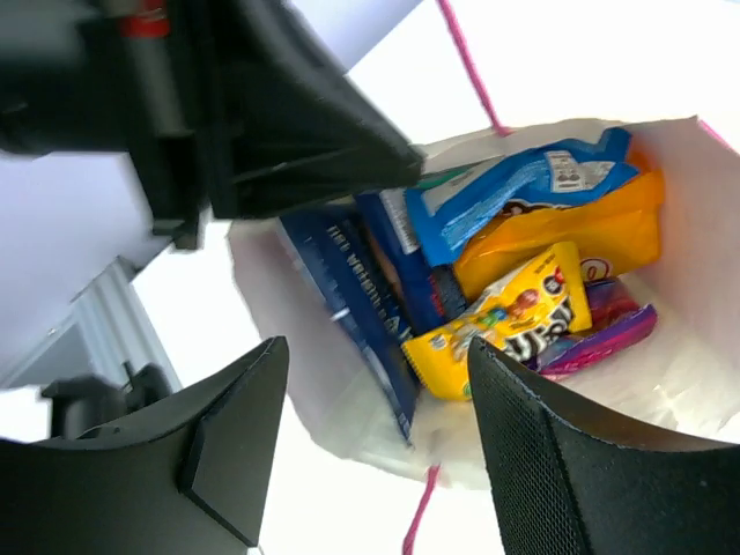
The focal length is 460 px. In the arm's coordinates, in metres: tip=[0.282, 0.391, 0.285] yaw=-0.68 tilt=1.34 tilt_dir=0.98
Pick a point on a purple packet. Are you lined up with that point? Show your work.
Purple packet: pixel (607, 331)
Spot straight below the gripper: (462, 409)
Gap right in the picture ~ 0.087 m
Gap up in the picture ~ 0.041 m
Picture right, in the arm's axes = (cos(yaw), sin(yaw)) = (cos(-0.68), sin(-0.68)) = (0.778, -0.629)
Picture up, in the arm's axes = (-sin(yaw), cos(yaw)) = (0.629, 0.778)
Move = gap right * picture right + gap up * picture up = 0.087 * (0.778, -0.629) + 0.041 * (0.629, 0.778) = (0.093, -0.023) m
Goal = tip + move = (0.282, 0.391) + (0.093, -0.023) = (0.375, 0.368) m
Length of the move = sqrt(0.093**2 + (-0.023)**2) = 0.096 m
Lined up (within 0.02 m)? 0.096 >= 0.02, so no
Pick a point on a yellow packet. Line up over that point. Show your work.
Yellow packet: pixel (510, 318)
Spot straight below the gripper: (462, 409)
Gap right in the picture ~ 0.034 m
Gap up in the picture ~ 0.050 m
Picture right, in the arm's axes = (cos(yaw), sin(yaw)) = (cos(-0.68), sin(-0.68)) = (0.778, -0.629)
Picture up, in the arm's axes = (-sin(yaw), cos(yaw)) = (0.629, 0.778)
Move = gap right * picture right + gap up * picture up = 0.034 * (0.778, -0.629) + 0.050 * (0.629, 0.778) = (0.058, 0.018) m
Goal = tip + move = (0.282, 0.391) + (0.058, 0.018) = (0.340, 0.409) m
Length of the move = sqrt(0.058**2 + 0.018**2) = 0.061 m
Lined up already (within 0.02 m)? 0.061 >= 0.02, so no
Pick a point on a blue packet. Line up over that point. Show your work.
Blue packet: pixel (520, 185)
Spot straight below the gripper: (462, 409)
Gap right in the picture ~ 0.052 m
Gap up in the picture ~ 0.112 m
Picture right, in the arm's axes = (cos(yaw), sin(yaw)) = (cos(-0.68), sin(-0.68)) = (0.778, -0.629)
Picture up, in the arm's axes = (-sin(yaw), cos(yaw)) = (0.629, 0.778)
Move = gap right * picture right + gap up * picture up = 0.052 * (0.778, -0.629) + 0.112 * (0.629, 0.778) = (0.111, 0.054) m
Goal = tip + move = (0.282, 0.391) + (0.111, 0.054) = (0.393, 0.445) m
Length of the move = sqrt(0.111**2 + 0.054**2) = 0.123 m
Lined up already (within 0.02 m)? 0.123 >= 0.02, so no
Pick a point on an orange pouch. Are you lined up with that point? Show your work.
Orange pouch: pixel (579, 238)
Spot straight below the gripper: (462, 409)
Gap right in the picture ~ 0.080 m
Gap up in the picture ~ 0.095 m
Picture right, in the arm's axes = (cos(yaw), sin(yaw)) = (cos(-0.68), sin(-0.68)) = (0.778, -0.629)
Picture up, in the arm's axes = (-sin(yaw), cos(yaw)) = (0.629, 0.778)
Move = gap right * picture right + gap up * picture up = 0.080 * (0.778, -0.629) + 0.095 * (0.629, 0.778) = (0.122, 0.024) m
Goal = tip + move = (0.282, 0.391) + (0.122, 0.024) = (0.404, 0.415) m
Length of the move = sqrt(0.122**2 + 0.024**2) = 0.124 m
Lined up (within 0.02 m)? 0.124 >= 0.02, so no
